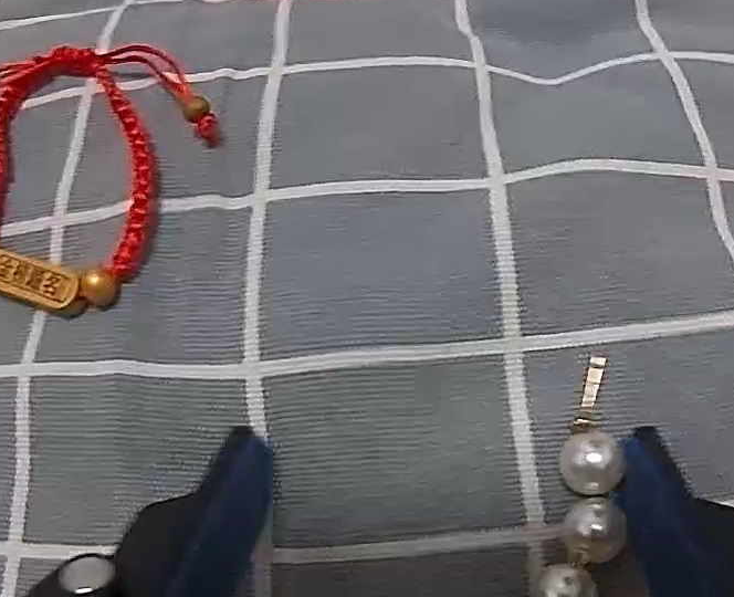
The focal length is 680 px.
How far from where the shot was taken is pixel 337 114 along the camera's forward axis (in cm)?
15.2

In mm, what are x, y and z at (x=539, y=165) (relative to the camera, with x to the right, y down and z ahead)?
(37, -29, 142)

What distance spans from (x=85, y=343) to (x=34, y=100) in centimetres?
7.5

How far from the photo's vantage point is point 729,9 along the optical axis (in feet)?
0.516

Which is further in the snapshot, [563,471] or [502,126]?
[502,126]

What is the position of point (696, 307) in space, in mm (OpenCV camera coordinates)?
(65, 2, 123)

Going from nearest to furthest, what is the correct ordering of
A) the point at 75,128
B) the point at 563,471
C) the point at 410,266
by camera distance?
1. the point at 563,471
2. the point at 410,266
3. the point at 75,128

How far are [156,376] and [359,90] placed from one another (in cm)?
8.0

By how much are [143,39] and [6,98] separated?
0.041 metres

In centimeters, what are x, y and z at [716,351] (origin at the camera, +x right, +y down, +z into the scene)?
(6.7, 1.1, 11.9)

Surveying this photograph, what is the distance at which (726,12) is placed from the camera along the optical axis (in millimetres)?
157

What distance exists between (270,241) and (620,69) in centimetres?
9.4

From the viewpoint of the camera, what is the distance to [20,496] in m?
0.117

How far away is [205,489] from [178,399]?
3.3 centimetres

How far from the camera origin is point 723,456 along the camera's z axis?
4.33 inches

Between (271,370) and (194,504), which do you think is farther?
(271,370)

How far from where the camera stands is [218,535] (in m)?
0.090

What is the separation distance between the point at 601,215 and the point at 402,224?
0.041 m

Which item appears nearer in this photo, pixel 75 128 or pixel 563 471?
pixel 563 471

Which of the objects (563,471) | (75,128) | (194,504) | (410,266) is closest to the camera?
(194,504)

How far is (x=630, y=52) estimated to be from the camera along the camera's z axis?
15.5 cm

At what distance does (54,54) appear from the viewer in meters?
0.160

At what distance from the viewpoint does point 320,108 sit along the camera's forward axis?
153mm
